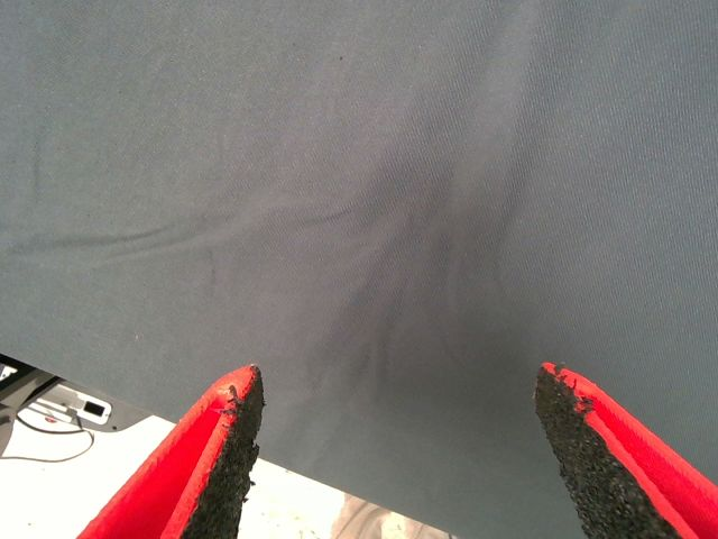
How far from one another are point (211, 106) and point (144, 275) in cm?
8.2

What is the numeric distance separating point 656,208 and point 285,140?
0.538 ft

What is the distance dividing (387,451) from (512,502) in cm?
8.5

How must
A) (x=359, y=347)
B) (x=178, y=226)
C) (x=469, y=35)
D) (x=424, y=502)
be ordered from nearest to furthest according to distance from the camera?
1. (x=469, y=35)
2. (x=178, y=226)
3. (x=359, y=347)
4. (x=424, y=502)

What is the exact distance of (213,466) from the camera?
0.07m

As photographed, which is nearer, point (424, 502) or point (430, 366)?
point (430, 366)

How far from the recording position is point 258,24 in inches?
6.25

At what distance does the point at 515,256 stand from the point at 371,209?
0.227 feet

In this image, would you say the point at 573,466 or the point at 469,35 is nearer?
the point at 573,466

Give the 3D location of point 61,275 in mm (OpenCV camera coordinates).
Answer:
(-137, -1, 194)

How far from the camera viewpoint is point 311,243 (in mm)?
191

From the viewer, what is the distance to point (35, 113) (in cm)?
16.8

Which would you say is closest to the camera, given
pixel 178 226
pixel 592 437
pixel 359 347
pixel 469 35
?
pixel 592 437

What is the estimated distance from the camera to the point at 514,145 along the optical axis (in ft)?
0.58

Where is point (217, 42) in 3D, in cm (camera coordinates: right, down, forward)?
(-5.5, -8.8, 16.1)

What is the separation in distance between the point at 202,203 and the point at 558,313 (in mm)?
171

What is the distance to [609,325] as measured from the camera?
211 mm

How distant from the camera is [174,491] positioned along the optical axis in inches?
2.63

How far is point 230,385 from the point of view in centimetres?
8.5

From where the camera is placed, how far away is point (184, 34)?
0.16 meters

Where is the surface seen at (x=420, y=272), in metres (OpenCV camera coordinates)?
(0.026, -0.002, 0.198)

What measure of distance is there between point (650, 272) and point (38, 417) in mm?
1318

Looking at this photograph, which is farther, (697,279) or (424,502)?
(424,502)
